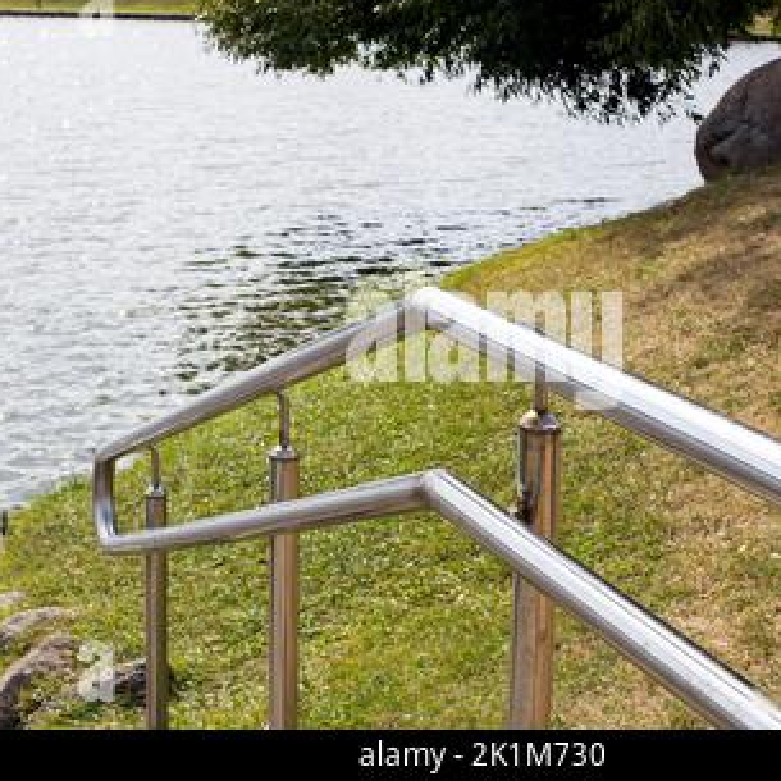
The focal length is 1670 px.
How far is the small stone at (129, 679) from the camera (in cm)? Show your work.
Edges: (130, 660), (130, 705)
True size ≈ 20.3 cm
Apparent size = 705 - 660 = 45 px
Depth = focal length × true size / apparent size = 1670 × 20.3 / 45 = 753.4 cm
